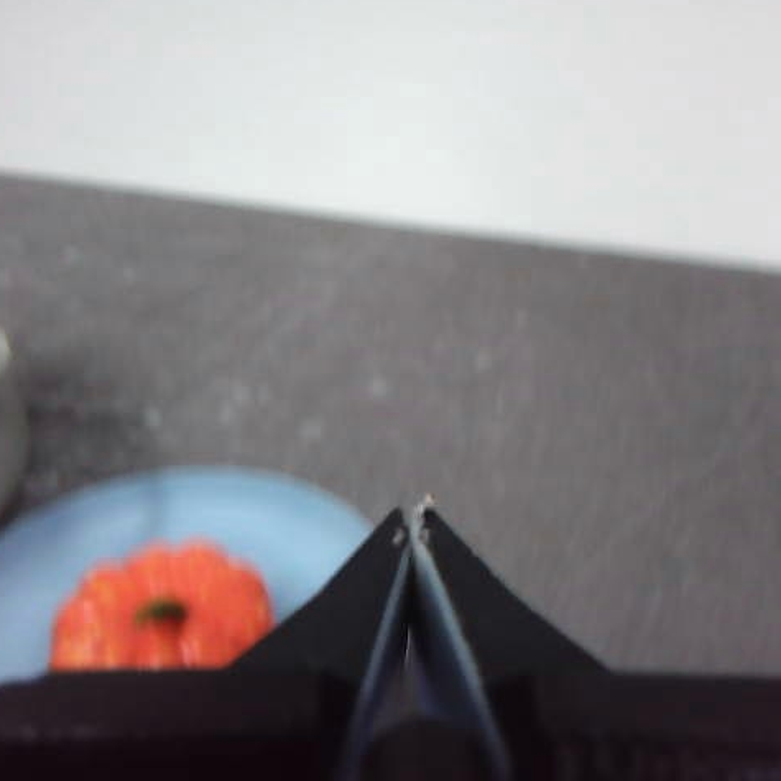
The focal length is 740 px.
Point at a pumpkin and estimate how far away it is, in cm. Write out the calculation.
Position in the image: (186, 607)
Opposite edges: (59, 608), (268, 602)
Span in the image = sqrt((268 - 59)^2 + (608 - 602)^2) = 209 px
Actual span ≈ 7.4 cm
Distance = focal length * actual span / span in the image = 740 * 7.4 / 209 = 26.2 cm
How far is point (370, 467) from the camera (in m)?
0.436
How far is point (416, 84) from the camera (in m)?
0.741
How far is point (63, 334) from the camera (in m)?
0.558
